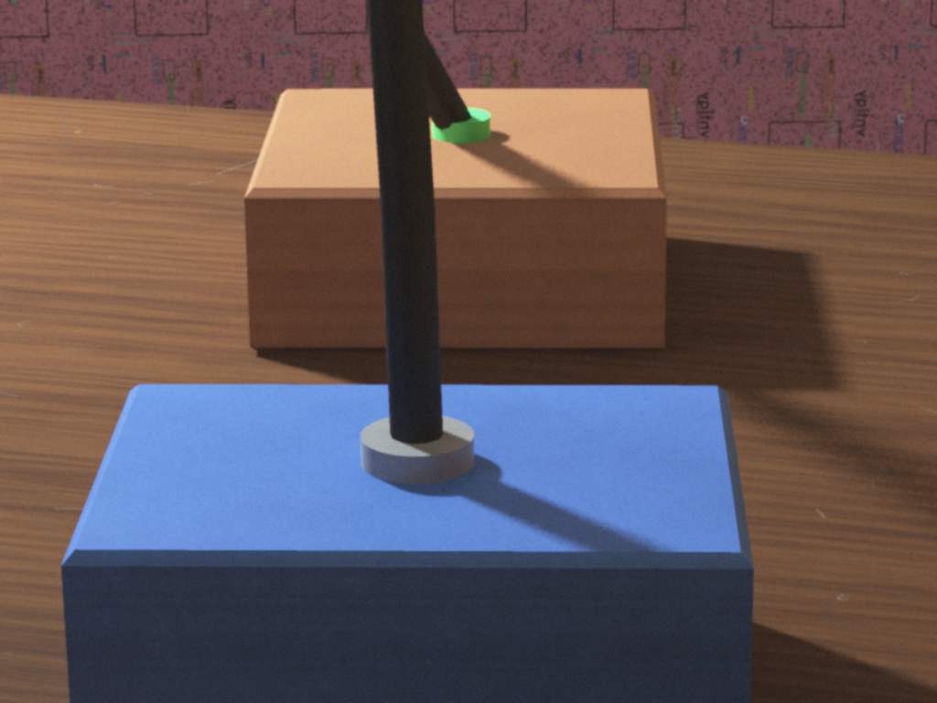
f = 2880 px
The z-distance from the camera to the spot at pixel column 5, row 266 is seven hundred forty-one millimetres.
The distance from the camera to the spot at pixel column 116, row 388 exceeds that to the spot at pixel column 647, row 685 by one hundred ninety-five millimetres.
The spot at pixel column 419, row 327 appears at a camera distance of four hundred eighty-two millimetres.
The depth of the spot at pixel column 673, row 207 is seven hundred eighty-four millimetres.
